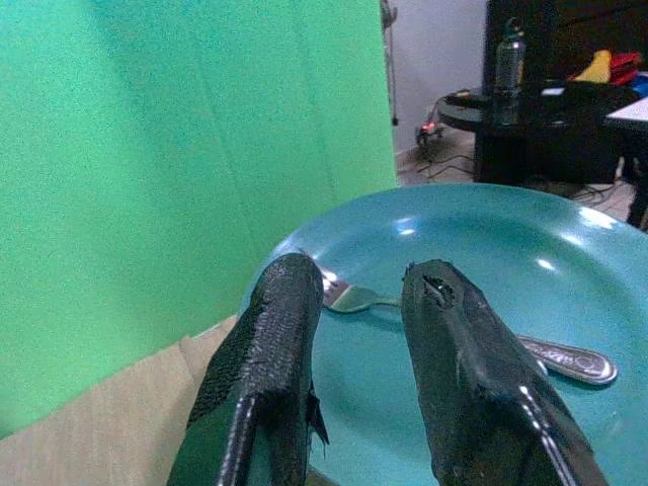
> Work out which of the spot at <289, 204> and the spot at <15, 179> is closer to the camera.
The spot at <15, 179>.
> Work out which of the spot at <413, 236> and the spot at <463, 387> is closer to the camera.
The spot at <463, 387>.
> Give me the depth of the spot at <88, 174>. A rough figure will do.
28 cm.
